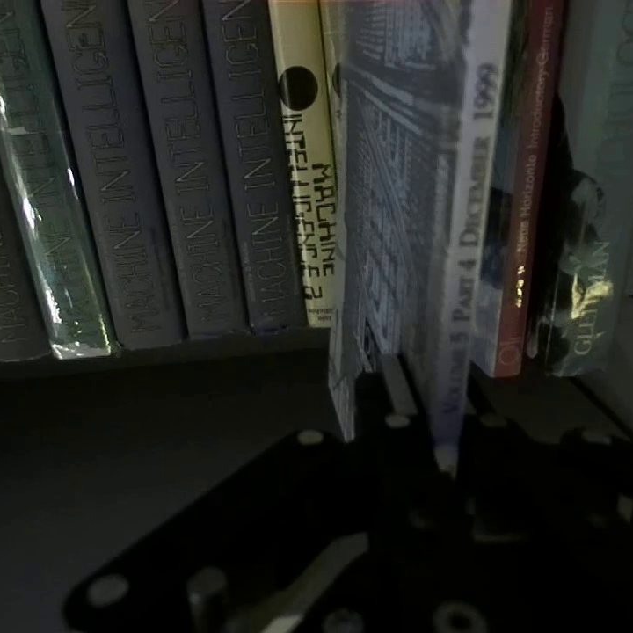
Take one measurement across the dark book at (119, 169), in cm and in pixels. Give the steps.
Physical size ~ 4.3 cm
Edge pixels: (80, 178), (153, 162)
Size in the image = sqrt((153 - 80)**2 + (178 - 162)**2) = 75 px
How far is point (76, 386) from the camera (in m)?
0.555
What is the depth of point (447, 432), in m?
0.127
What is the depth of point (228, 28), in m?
0.325
